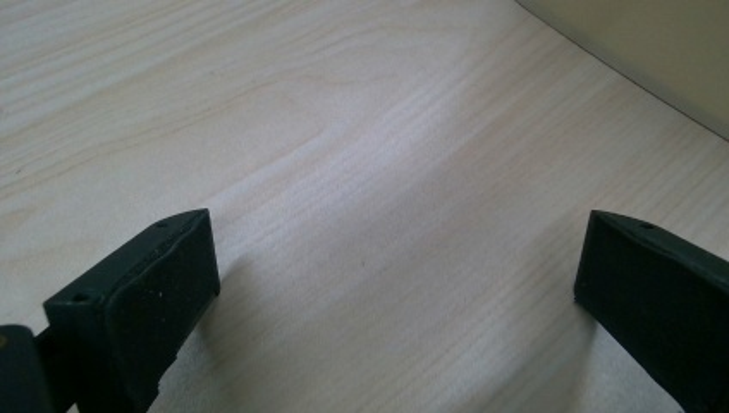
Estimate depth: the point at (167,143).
11.8 cm.

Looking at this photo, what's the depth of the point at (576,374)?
9.0 cm.

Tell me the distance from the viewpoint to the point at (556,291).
9.9 cm.

